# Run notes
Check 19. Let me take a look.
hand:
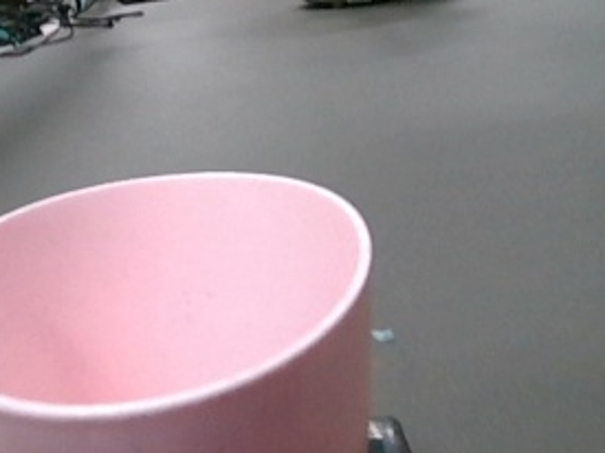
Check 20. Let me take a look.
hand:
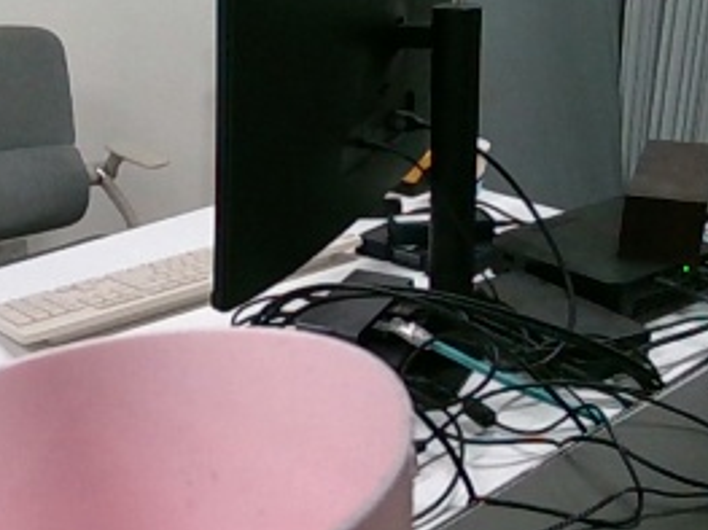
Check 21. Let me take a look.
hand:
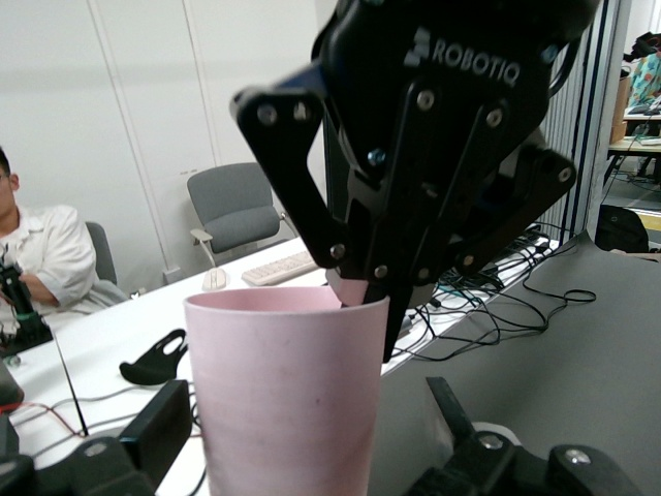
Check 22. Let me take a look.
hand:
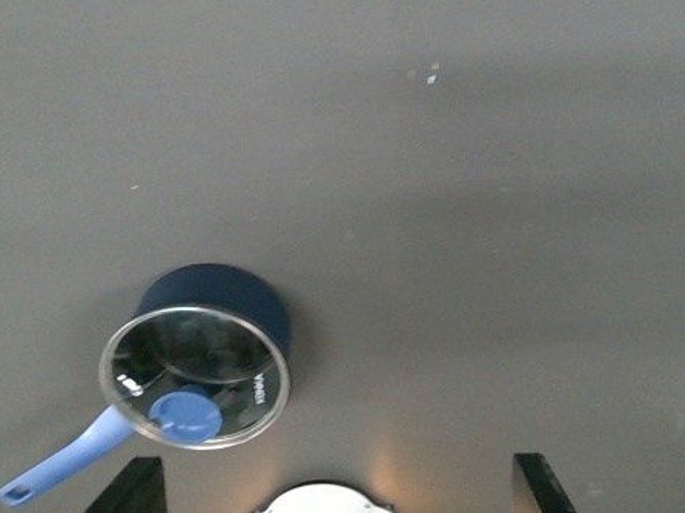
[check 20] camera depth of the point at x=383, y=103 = 95 cm
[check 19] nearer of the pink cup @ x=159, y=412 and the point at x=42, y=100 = The pink cup @ x=159, y=412
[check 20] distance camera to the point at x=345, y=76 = 86 cm
